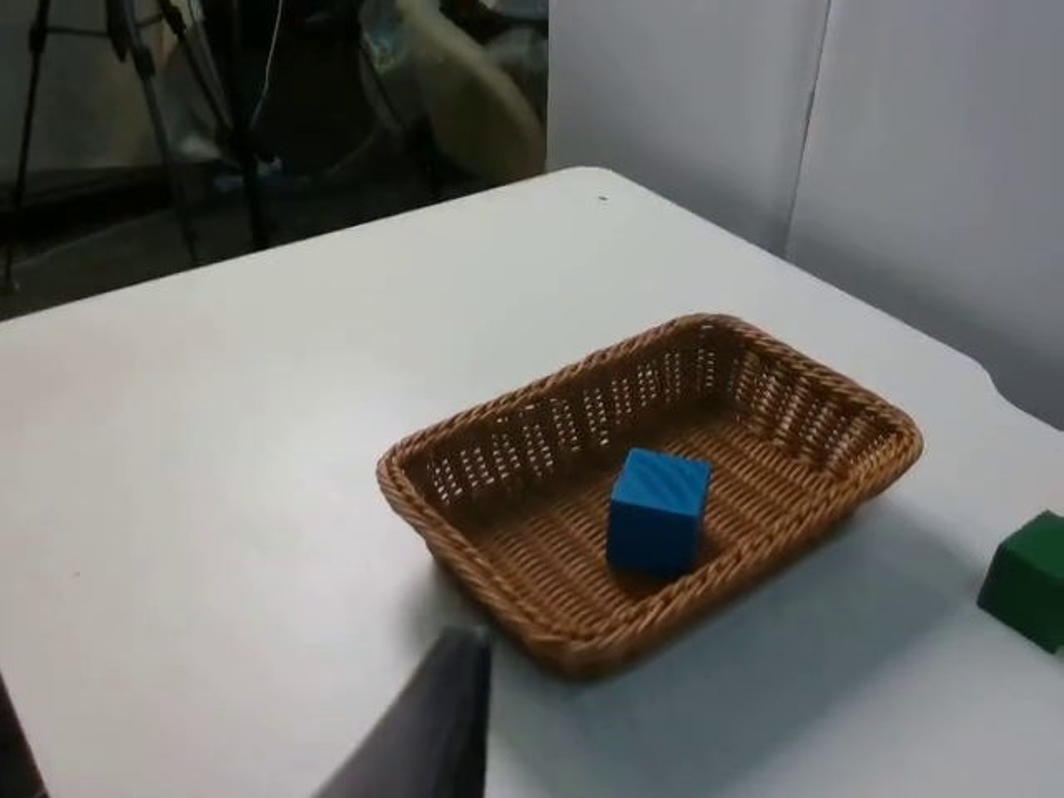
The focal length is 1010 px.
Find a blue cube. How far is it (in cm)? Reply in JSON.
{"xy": [657, 509], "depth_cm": 55.9}
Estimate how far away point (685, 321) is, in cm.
71.4
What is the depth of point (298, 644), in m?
0.556
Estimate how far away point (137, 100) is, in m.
2.345
